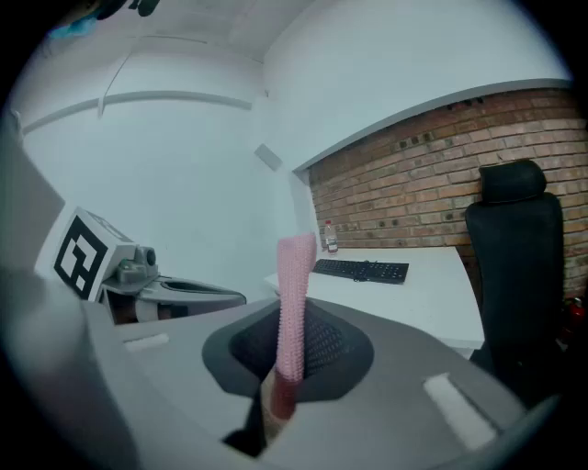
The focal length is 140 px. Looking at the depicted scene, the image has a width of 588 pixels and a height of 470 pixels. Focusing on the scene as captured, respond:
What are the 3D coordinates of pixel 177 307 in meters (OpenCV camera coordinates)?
(-0.096, 0.064, 0.084)

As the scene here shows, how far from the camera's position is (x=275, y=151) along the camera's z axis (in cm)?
98.5

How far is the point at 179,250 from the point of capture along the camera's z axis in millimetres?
647

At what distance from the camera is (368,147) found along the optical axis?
2.329 ft

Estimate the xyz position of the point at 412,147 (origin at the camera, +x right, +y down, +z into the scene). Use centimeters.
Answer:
(61.5, -43.3, 52.6)

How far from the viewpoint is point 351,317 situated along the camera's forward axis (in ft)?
0.21

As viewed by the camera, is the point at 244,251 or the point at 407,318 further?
the point at 244,251

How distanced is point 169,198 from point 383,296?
109.3 cm

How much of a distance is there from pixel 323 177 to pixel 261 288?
94.0cm

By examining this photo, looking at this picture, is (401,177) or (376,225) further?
(376,225)

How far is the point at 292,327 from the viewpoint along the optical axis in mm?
76

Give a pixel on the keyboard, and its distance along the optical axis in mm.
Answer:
(360, 270), 500 mm

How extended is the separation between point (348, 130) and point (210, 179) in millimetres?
883

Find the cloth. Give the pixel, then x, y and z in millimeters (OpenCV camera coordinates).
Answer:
(294, 294), at (0, 41, 84)

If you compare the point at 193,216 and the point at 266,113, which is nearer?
the point at 193,216

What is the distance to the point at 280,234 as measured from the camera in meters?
1.05

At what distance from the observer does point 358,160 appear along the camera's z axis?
0.78 m

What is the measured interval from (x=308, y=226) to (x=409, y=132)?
3.001 feet

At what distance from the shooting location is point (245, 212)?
2.967 ft
